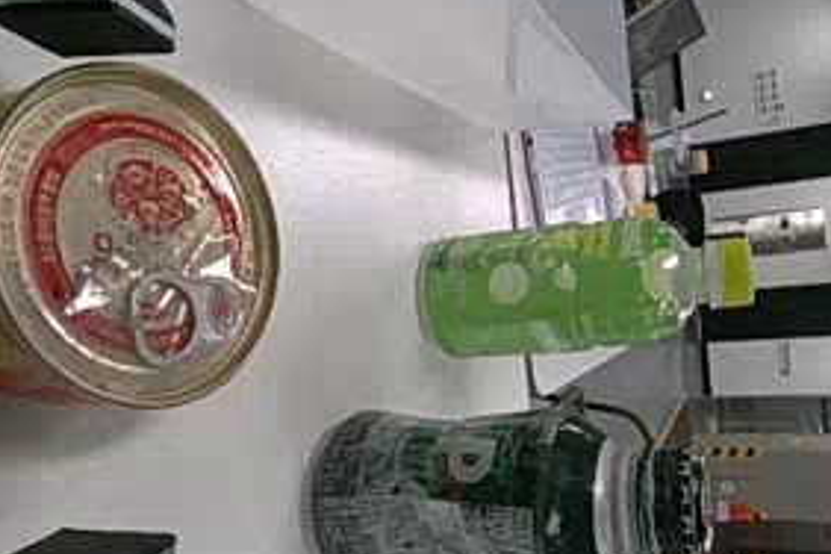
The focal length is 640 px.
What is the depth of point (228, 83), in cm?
21.1
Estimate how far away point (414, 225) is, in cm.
31.8
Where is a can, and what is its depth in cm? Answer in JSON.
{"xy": [116, 222], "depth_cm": 13.6}
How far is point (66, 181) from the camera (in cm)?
12.6
